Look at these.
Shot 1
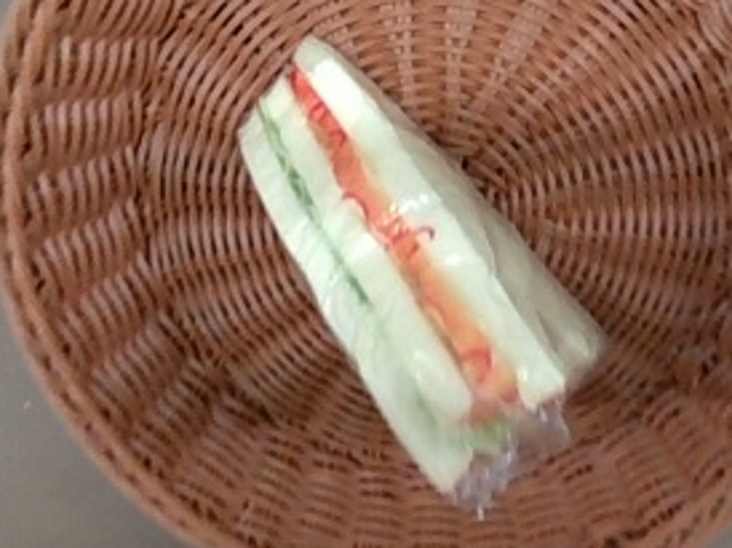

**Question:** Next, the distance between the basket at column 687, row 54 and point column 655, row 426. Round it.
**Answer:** The distance is about 0.13 metres.

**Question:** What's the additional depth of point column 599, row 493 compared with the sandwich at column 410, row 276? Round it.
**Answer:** 0.08 metres, approximately.

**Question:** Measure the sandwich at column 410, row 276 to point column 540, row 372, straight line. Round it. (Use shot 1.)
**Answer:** approx 0.05 metres

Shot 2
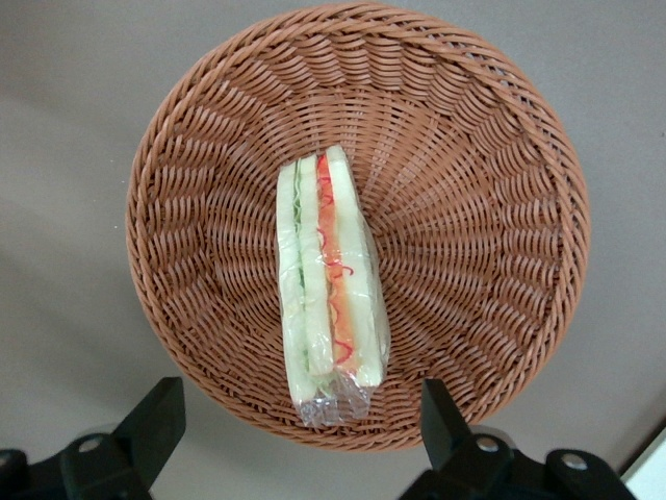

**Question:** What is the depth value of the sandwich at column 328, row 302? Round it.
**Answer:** Roughly 0.21 metres.

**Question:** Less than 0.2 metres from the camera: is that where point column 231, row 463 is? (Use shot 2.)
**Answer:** No

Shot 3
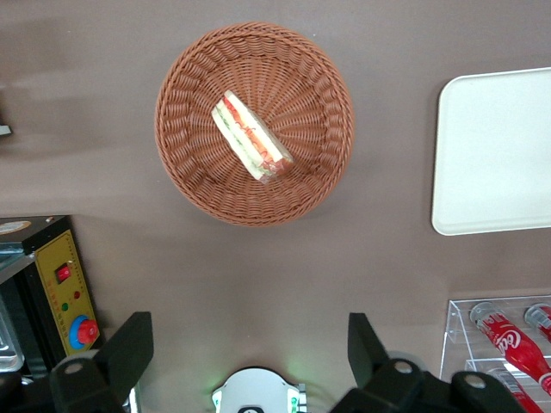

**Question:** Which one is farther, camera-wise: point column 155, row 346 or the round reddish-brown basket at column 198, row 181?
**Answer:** That's point column 155, row 346.

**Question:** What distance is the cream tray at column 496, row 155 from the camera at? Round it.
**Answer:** It's roughly 0.55 metres from the lens.

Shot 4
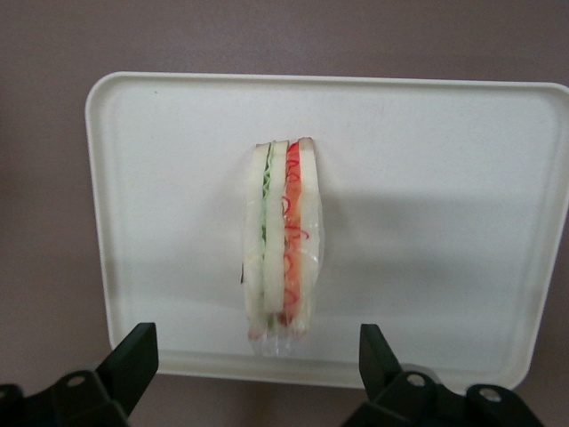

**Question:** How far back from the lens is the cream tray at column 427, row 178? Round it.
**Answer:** Maybe 0.27 metres.

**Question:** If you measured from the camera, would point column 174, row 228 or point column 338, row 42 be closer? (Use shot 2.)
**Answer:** It looks like point column 338, row 42 is nearer.

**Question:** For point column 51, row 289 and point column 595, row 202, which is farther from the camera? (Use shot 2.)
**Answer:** Point column 51, row 289 is more distant.

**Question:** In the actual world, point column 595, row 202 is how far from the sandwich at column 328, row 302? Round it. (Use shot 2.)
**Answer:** It comes to 0.21 metres.

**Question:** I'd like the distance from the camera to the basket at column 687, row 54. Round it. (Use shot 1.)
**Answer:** Approximately 0.34 metres.

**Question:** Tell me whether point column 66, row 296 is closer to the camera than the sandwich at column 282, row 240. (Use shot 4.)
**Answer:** No

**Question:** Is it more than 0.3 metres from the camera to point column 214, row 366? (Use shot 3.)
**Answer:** Yes

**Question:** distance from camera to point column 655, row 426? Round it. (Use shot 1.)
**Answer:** 0.37 metres from the camera.

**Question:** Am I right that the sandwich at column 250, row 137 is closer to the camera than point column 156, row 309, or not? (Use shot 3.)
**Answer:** Yes

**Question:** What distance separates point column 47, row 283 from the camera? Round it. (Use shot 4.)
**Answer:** Approximately 0.32 metres.

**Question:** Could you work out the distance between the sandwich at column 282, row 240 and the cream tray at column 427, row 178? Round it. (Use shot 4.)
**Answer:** They're about 0.14 metres apart.

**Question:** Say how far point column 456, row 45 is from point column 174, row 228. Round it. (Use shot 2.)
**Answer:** Around 0.21 metres.

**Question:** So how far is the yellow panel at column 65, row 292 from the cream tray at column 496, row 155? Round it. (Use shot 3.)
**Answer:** Roughly 0.76 metres in a straight line.

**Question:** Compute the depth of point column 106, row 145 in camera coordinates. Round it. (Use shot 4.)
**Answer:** 0.28 metres or so.

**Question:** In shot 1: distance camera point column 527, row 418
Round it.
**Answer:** The camera is 0.27 metres from point column 527, row 418.

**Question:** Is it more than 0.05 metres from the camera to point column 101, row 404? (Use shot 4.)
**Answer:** Yes

